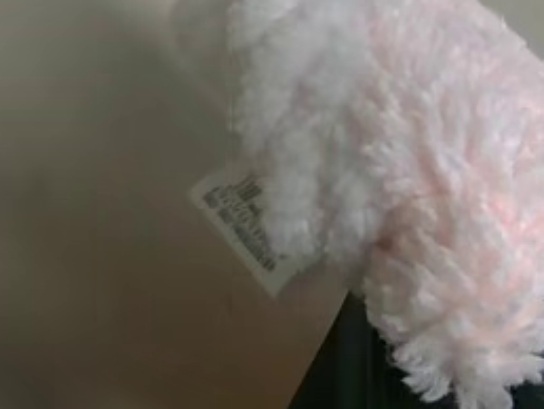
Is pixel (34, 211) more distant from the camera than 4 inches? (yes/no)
Yes

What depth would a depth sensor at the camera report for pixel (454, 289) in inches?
Approximately 2.5 inches.

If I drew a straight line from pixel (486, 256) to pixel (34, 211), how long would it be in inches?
I get 4.0 inches.

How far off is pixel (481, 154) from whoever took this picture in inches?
2.6 inches.

